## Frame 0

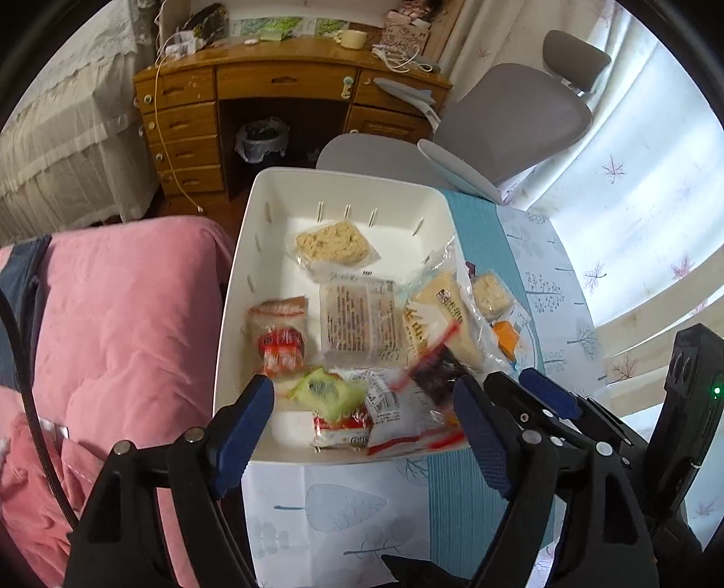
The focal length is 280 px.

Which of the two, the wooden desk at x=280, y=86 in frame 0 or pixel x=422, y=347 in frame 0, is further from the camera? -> It would be the wooden desk at x=280, y=86 in frame 0.
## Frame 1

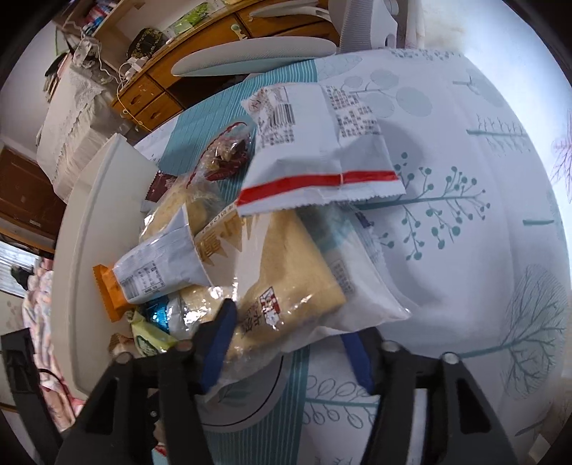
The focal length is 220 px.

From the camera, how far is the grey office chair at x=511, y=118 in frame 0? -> 53.3 cm from the camera.
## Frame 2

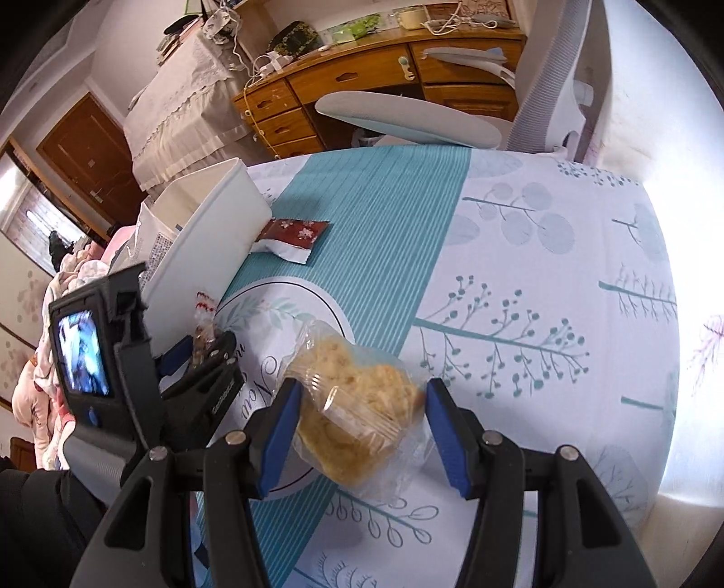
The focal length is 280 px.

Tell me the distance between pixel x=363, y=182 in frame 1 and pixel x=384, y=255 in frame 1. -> That's roughly 5.4 cm.
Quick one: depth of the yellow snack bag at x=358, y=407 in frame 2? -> About 10.7 cm from the camera.
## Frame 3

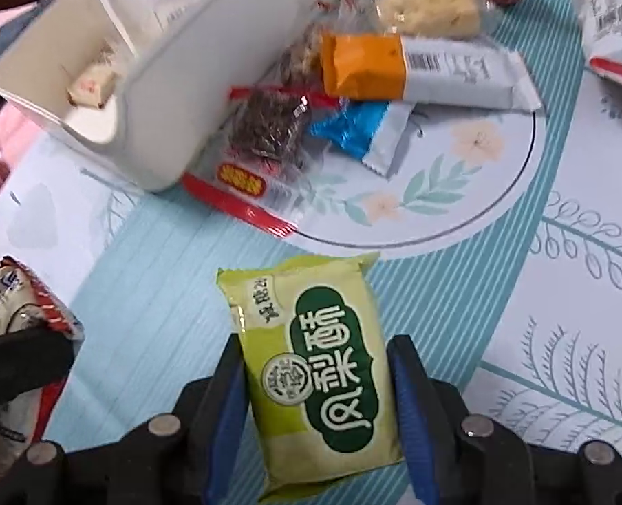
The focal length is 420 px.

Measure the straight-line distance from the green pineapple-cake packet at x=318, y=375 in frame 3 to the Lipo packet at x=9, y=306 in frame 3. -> roughly 10.4 cm
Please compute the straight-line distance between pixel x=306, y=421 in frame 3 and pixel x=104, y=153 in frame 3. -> About 18.6 cm apart.
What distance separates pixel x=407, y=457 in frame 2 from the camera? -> The camera is 11.8 cm from pixel x=407, y=457 in frame 2.
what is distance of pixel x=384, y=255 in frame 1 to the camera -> Pixel x=384, y=255 in frame 1 sits about 12.5 cm away.
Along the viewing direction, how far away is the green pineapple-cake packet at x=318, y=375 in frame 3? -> The camera is 10.6 cm from the green pineapple-cake packet at x=318, y=375 in frame 3.
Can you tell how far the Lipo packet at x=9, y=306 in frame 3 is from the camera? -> I'd estimate 11.4 cm.
